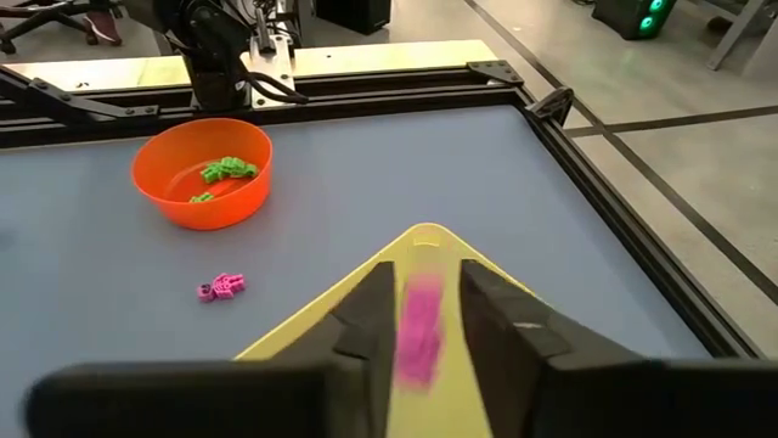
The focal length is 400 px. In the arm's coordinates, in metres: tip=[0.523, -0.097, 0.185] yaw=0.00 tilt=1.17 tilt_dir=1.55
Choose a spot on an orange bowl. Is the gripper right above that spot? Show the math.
Orange bowl: pixel (192, 145)
Where the gripper would land: below the picture
Offset right in the picture ≈ -0.196 m
Offset up in the picture ≈ 0.266 m
Picture right, in the arm's axes = (cos(yaw), sin(yaw)) = (cos(0.00), sin(0.00)) = (1.000, 0.000)
Picture up, in the arm's axes = (-sin(yaw), cos(yaw)) = (0.000, 1.000)
Move = offset right · picture right + offset up · picture up = -0.196 · (1.000, 0.000) + 0.266 · (0.000, 1.000) = (-0.196, 0.266) m
Target = tip + move = (0.523, -0.097) + (-0.196, 0.266) = (0.327, 0.169) m
Length of the move = √((-0.196)² + 0.266²) = 0.330 m
Lined up (within 0.02 m)? 0.330 ≥ 0.02, so no
